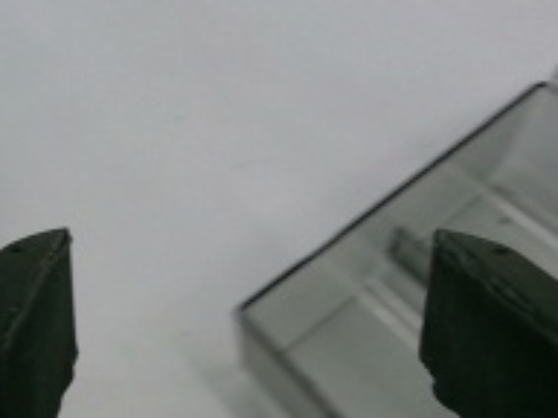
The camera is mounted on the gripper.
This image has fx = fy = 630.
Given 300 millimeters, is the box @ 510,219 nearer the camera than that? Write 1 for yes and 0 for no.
1
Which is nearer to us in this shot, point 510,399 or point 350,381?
point 510,399
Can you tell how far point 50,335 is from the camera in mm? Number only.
84
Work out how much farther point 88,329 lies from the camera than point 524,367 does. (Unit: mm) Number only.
117
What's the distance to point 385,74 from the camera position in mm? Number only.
271
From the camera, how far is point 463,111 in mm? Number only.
258
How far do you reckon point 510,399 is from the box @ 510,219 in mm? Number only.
151
